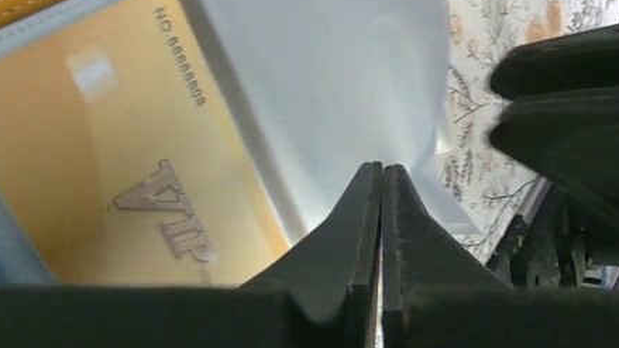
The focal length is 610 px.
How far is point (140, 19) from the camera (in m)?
0.131
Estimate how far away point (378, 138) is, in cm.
14.7
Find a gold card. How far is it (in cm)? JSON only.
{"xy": [92, 120], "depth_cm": 12.0}
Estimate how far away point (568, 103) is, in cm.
12.3
